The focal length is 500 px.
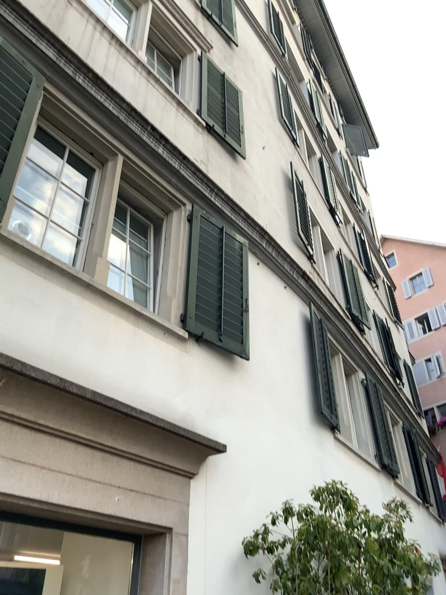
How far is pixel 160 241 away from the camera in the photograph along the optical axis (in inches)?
172

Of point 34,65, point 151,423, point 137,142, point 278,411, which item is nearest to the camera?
point 151,423

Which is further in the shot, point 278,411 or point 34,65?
point 278,411

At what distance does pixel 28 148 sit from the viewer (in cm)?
343

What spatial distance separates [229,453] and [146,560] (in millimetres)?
1064

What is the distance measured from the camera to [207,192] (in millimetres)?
4781

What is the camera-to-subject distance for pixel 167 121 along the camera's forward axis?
4.82m

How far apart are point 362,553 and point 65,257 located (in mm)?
2817

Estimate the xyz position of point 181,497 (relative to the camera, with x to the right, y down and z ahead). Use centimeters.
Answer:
(-28, 133, 329)

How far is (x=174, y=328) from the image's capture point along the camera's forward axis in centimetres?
385

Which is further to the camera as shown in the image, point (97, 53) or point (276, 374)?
point (276, 374)

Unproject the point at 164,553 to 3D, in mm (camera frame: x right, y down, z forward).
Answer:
(-364, 1584, 3068)

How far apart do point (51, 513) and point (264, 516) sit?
6.13 feet

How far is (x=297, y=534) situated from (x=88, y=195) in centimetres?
290

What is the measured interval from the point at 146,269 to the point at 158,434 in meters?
1.48

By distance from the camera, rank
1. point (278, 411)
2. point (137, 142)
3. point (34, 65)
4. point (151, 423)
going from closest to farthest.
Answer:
1. point (151, 423)
2. point (34, 65)
3. point (137, 142)
4. point (278, 411)

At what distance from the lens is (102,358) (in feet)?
10.3

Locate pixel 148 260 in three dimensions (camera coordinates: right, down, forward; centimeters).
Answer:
(-63, -30, 420)

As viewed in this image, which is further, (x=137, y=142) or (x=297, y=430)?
(x=297, y=430)

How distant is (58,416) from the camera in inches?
104

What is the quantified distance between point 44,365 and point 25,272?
549 mm

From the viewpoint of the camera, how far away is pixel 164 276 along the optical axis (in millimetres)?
4172

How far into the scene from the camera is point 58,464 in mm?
2609
